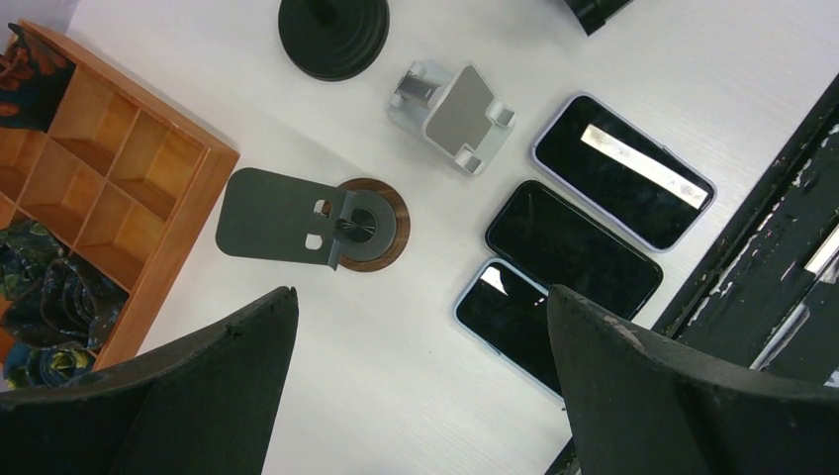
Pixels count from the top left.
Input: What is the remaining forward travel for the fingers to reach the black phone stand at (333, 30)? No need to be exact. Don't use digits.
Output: Thirteen inches.
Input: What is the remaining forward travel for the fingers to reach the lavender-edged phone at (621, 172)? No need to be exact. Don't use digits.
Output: Eight inches.
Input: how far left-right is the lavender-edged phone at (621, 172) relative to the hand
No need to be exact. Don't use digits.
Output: Right: seven inches.
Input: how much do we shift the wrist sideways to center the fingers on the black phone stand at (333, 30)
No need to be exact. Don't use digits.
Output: Left: three inches.
